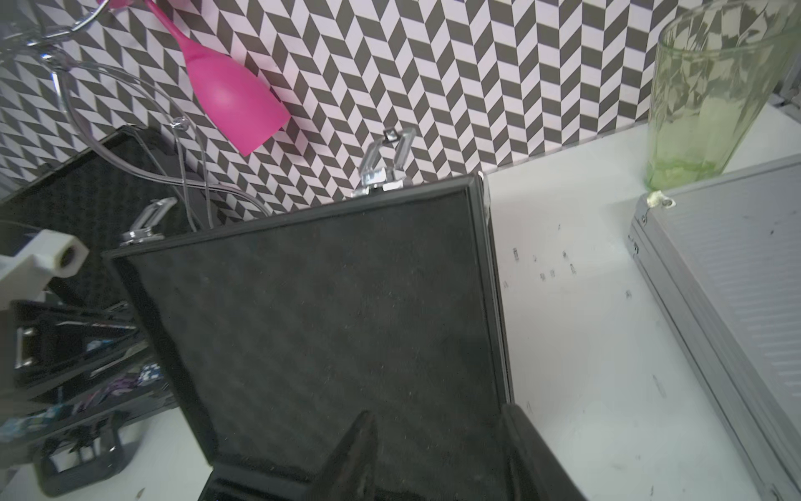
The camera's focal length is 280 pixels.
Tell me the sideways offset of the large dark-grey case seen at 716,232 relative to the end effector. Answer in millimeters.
210 millimeters right

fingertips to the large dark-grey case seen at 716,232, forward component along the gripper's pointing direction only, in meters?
0.123 meters

